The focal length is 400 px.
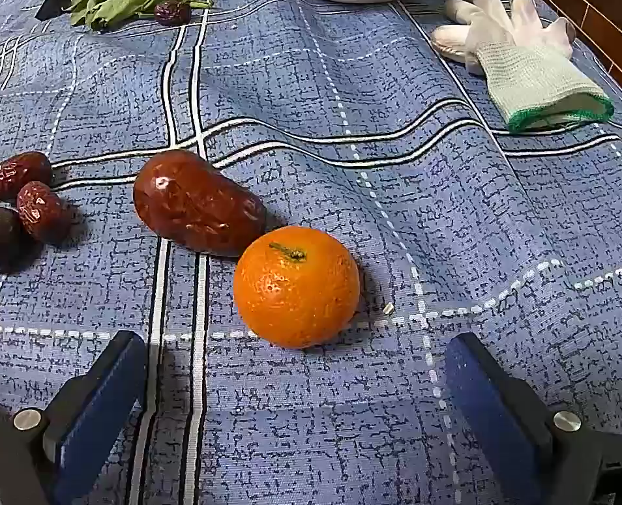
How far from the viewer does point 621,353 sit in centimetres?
11.0

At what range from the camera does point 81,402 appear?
0.072 metres

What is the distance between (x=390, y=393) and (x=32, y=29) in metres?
0.385

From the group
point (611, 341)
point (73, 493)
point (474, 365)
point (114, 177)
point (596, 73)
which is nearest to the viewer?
point (73, 493)

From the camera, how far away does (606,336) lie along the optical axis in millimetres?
114

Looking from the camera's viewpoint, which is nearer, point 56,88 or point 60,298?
point 60,298

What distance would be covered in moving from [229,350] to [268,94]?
0.418 feet

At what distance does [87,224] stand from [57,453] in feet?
0.343

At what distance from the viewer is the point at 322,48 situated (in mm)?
206

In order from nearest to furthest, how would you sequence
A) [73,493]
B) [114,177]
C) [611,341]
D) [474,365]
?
[73,493], [474,365], [611,341], [114,177]

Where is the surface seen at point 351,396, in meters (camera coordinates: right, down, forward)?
(0.012, 0.041, 0.109)

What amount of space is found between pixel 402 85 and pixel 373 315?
120 mm

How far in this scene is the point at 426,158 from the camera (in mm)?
158

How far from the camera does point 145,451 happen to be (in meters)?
0.093

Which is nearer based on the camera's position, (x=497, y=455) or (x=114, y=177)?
(x=497, y=455)

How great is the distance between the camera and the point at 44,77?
20.0 cm

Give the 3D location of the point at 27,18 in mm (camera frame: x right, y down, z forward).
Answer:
(-282, -229, 273)

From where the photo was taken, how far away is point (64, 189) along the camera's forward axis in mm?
150

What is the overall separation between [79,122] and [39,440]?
16.9cm

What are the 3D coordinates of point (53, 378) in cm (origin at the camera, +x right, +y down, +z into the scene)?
(-8.2, 4.2, 10.5)

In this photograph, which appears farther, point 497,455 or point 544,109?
point 544,109

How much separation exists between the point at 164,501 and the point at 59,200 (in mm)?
113

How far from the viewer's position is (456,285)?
0.416ft
